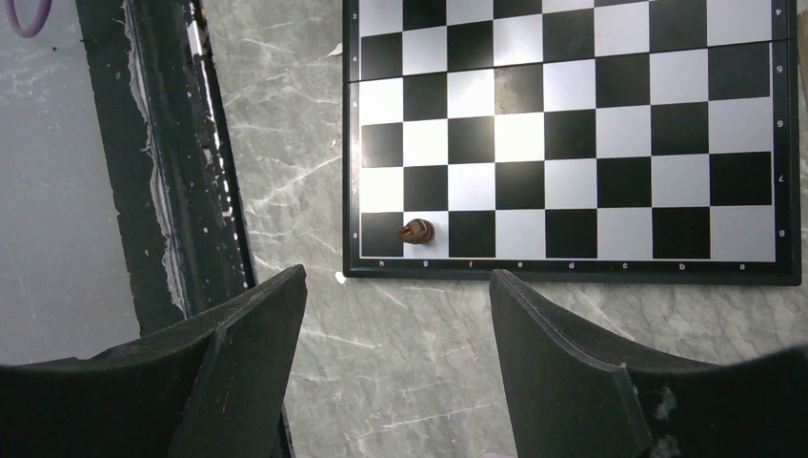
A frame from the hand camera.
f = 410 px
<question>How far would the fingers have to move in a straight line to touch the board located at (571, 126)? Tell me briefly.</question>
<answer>Close to 7.0 inches.</answer>
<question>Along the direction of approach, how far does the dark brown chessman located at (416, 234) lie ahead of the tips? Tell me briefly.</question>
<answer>3.1 inches forward.</answer>
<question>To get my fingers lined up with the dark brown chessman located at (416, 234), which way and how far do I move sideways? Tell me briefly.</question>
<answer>For the dark brown chessman located at (416, 234): 0.3 inches right.</answer>
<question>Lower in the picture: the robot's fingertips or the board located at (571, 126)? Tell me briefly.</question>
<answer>In the picture, the robot's fingertips appear lower than the board located at (571, 126).</answer>
